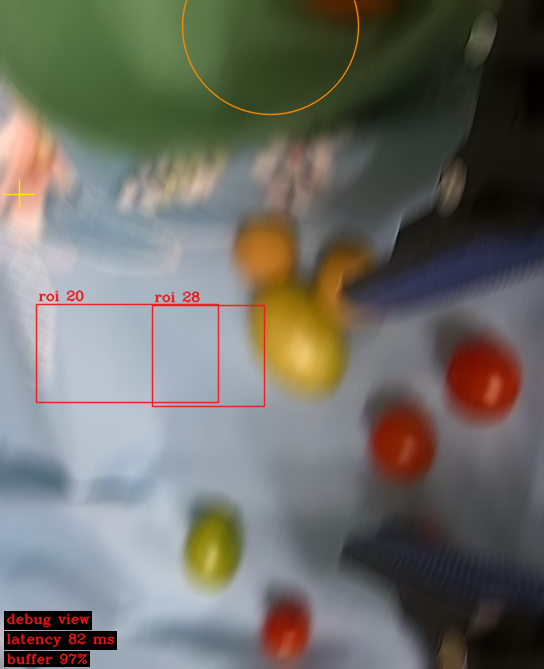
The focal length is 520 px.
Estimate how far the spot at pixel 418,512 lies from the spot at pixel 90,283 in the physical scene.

7.7 inches

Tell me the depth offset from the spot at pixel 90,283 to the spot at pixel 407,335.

-2.6 inches

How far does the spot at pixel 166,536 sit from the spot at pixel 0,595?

13.6 inches

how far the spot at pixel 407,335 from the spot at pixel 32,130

8.5 inches

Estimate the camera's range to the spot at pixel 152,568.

11.7 inches

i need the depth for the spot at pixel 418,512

8.4 inches

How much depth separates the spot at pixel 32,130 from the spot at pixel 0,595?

9.2 inches

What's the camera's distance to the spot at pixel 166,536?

11.7 inches

